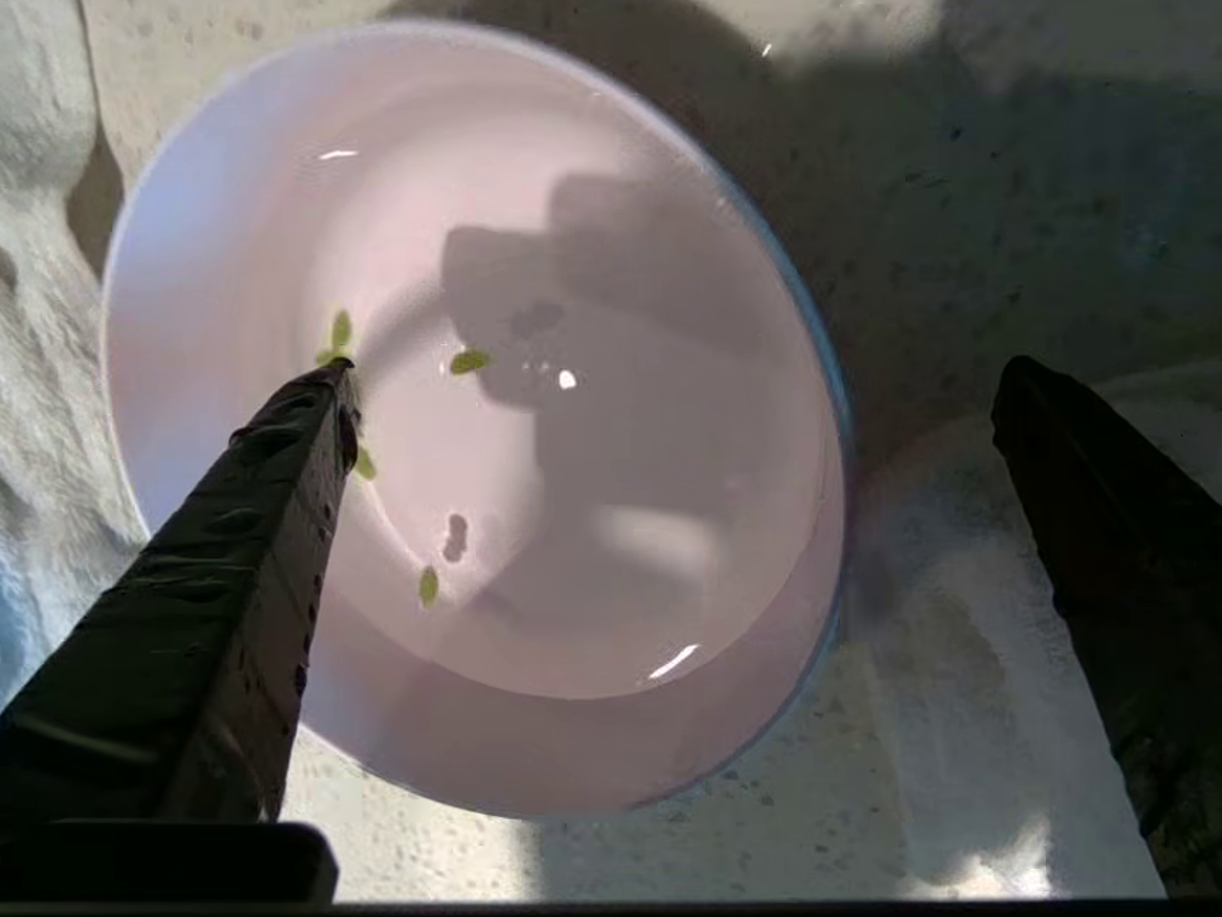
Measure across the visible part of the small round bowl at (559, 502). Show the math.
Physical size ≈ 12.6 cm
Opposite edges: (226, 86), (749, 739)
Apparent size = √((749 − 226)² + (739 − 86)²) = 837 px
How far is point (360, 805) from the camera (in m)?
0.232
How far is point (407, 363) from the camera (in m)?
0.174
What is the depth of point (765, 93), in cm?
14.3
